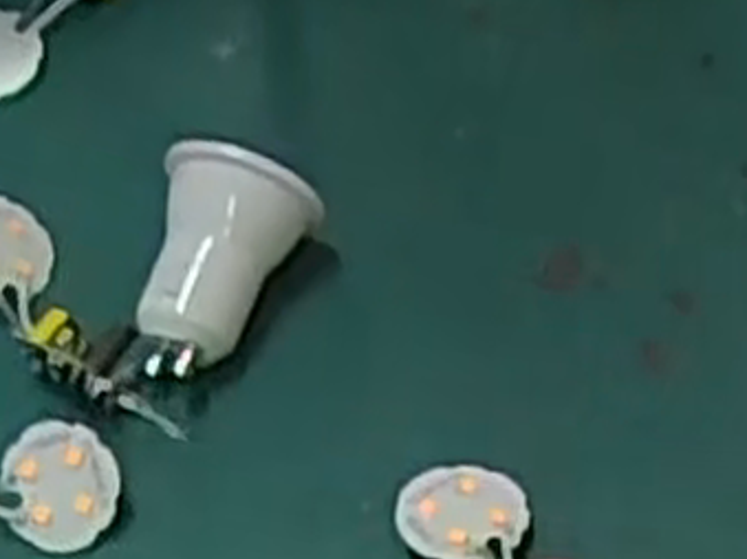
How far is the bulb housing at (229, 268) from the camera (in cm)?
36.3
